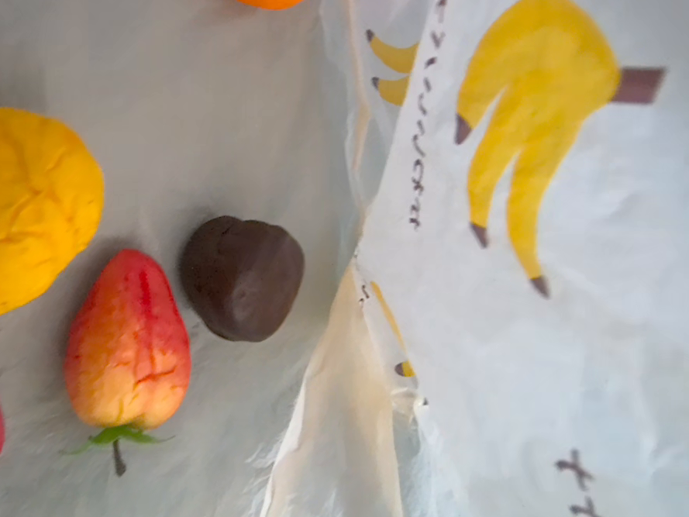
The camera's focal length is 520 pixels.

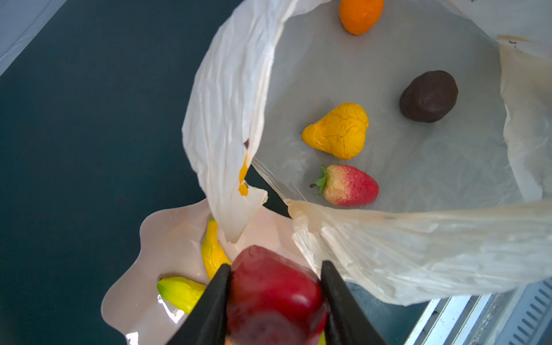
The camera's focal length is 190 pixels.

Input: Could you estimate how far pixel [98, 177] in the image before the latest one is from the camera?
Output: Roughly 15.1 cm
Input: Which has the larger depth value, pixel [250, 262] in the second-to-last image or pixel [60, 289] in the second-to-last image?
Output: Pixel [250, 262] in the second-to-last image
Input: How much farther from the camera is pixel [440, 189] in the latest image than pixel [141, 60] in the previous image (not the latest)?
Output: 6.0 cm
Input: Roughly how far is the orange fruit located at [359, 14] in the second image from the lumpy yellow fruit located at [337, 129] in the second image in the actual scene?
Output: Roughly 16.2 cm
